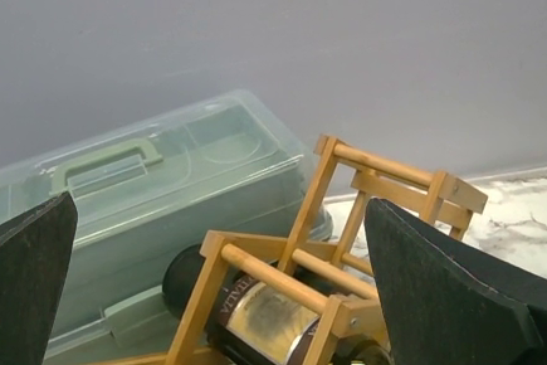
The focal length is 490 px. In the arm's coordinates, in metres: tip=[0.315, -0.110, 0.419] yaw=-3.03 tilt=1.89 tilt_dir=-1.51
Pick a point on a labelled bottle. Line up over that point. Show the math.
Labelled bottle: pixel (282, 322)
Spot straight below the gripper: below the image
Offset right in the image: about 0.006 m
Offset up in the image: about 0.126 m
Image right, in the arm's axes = (cos(yaw), sin(yaw)) = (cos(-3.03), sin(-3.03)) = (-0.994, -0.111)
Image up, in the arm's axes = (-sin(yaw), cos(yaw)) = (0.111, -0.994)
Move = offset right * image right + offset up * image up = 0.006 * (-0.994, -0.111) + 0.126 * (0.111, -0.994) = (0.008, -0.126) m
New position = tip + move = (0.315, -0.110) + (0.008, -0.126) = (0.323, -0.236) m
Distance to move = sqrt(0.008^2 + (-0.126)^2) = 0.126 m
Lined up already (within 0.02 m)? 0.126 >= 0.02, so no
